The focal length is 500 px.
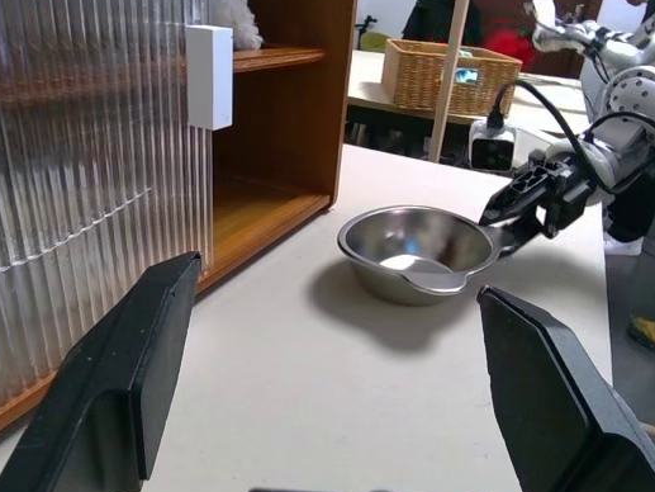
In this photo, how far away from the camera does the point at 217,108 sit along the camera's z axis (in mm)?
272

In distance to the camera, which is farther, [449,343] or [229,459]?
[449,343]

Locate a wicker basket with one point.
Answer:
(418, 79)

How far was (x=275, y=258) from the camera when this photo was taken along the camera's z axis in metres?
0.424

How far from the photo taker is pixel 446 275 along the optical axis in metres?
0.355

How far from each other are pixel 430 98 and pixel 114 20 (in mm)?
944

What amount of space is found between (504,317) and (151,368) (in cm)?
6.7

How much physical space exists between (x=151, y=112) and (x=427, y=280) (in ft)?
0.684

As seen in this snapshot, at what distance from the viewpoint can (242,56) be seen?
1.092 feet

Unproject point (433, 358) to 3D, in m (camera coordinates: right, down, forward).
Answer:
(0.069, 0.073, 0.327)

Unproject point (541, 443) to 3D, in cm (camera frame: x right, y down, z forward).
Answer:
(3.5, 3.3, 8.2)

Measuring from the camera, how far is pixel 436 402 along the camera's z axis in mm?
289

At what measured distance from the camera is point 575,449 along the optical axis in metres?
0.073

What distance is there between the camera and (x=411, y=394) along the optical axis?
0.293 m

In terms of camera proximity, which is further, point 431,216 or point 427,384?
point 431,216

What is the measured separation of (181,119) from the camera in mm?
276

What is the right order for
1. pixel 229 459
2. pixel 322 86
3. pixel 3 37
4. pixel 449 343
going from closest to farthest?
pixel 3 37, pixel 229 459, pixel 449 343, pixel 322 86
